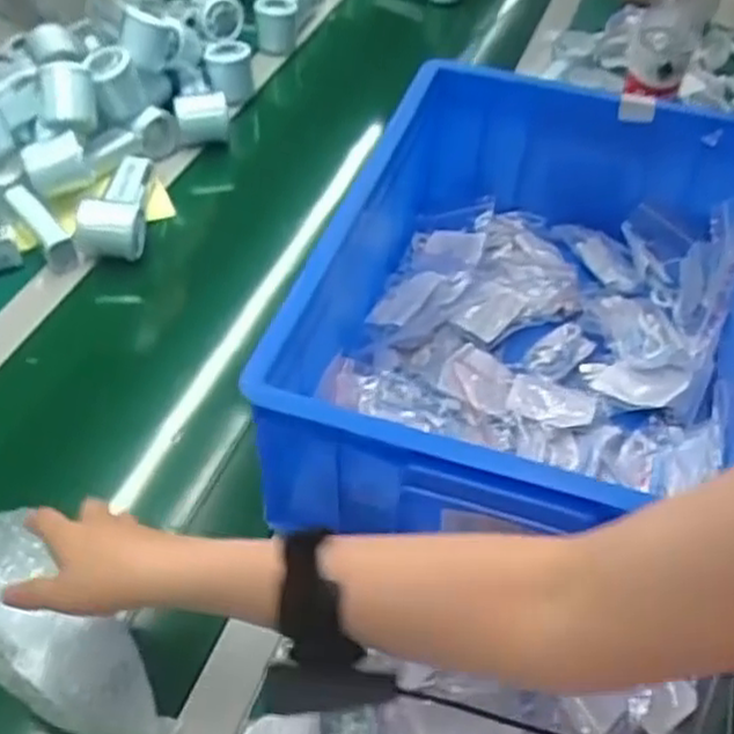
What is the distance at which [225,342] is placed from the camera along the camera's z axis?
125.9 centimetres

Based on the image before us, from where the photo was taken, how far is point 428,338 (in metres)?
0.736

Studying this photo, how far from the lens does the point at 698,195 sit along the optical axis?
821 millimetres

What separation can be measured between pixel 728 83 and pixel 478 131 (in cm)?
50.5

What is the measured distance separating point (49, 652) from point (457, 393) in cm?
36.4

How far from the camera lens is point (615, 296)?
794 millimetres

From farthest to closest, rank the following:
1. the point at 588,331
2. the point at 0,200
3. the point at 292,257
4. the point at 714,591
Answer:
the point at 292,257 → the point at 0,200 → the point at 588,331 → the point at 714,591

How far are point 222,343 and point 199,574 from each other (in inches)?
33.54

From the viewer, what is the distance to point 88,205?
799mm

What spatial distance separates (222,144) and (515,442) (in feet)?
1.853

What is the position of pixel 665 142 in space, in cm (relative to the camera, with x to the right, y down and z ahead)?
(28.7, -21.6, 80.2)

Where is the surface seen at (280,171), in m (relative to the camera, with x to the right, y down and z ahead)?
(-0.124, -0.279, 1.183)

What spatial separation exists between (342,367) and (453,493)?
206 millimetres

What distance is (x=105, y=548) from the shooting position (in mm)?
448

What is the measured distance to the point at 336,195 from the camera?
4.616ft

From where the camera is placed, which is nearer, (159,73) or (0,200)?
(0,200)

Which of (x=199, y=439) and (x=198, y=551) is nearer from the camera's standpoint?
(x=198, y=551)

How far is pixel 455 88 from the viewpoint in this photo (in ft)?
2.620

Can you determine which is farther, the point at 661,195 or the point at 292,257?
the point at 292,257

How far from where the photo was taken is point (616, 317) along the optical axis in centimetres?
76.2

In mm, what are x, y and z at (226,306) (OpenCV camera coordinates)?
(-207, -89, 1212)

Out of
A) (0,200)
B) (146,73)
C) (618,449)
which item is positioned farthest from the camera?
(146,73)

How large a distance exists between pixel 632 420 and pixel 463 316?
17.1 centimetres
